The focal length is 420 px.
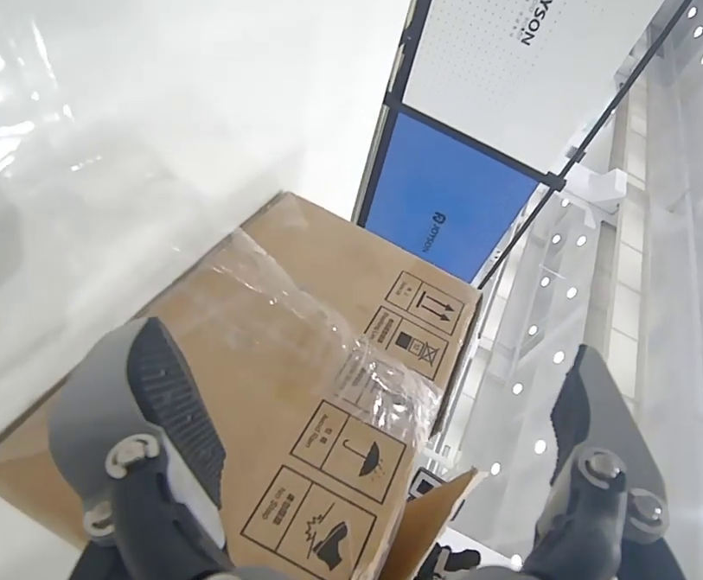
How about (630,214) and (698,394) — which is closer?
(698,394)

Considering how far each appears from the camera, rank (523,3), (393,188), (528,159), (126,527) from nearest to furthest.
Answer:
(126,527) → (523,3) → (528,159) → (393,188)

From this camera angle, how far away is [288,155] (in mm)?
296

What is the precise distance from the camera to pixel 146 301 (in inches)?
8.67

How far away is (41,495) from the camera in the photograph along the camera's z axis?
0.498ft

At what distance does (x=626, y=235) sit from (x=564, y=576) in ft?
26.499

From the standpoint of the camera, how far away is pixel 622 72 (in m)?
2.019

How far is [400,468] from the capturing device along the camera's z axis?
0.191m

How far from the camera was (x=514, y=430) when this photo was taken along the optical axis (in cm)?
678.6

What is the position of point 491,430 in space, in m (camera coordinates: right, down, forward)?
(2.413, 2.402, 6.796)

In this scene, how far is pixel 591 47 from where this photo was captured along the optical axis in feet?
6.092

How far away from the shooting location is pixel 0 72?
111 mm

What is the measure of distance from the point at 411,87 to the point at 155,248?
96.29 inches

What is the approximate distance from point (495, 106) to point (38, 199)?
2.434 metres

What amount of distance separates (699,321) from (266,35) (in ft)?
23.514

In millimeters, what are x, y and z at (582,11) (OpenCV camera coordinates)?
(996, -1214, 1791)

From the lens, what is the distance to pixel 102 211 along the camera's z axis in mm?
165

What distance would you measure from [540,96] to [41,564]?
2.445m

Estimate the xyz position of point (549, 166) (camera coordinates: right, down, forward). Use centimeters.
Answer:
(108.8, -68.2, 227.4)

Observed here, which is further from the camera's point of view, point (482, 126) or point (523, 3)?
point (482, 126)

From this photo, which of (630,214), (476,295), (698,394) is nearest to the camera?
(476,295)

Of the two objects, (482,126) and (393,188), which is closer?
(482,126)

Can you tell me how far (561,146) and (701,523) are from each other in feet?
16.554
